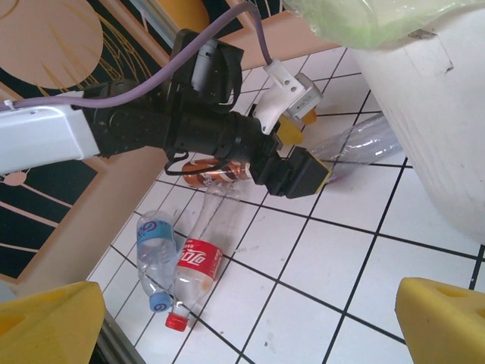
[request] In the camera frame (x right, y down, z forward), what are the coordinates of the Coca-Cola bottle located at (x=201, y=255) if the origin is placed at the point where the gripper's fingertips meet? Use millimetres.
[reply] (-63, 70, 351)
